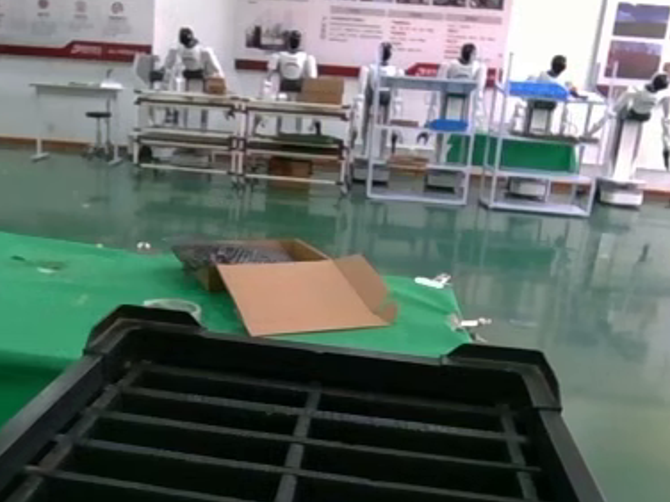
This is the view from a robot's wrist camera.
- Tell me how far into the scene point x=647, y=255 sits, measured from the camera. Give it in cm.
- around 535.2 centimeters
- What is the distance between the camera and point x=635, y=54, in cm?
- around 649.5 centimeters
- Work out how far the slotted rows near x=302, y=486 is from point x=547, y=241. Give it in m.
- around 5.387 meters
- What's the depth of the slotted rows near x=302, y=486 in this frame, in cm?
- around 40.2 centimeters
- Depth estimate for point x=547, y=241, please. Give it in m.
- around 5.530 meters
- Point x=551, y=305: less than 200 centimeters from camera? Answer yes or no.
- no
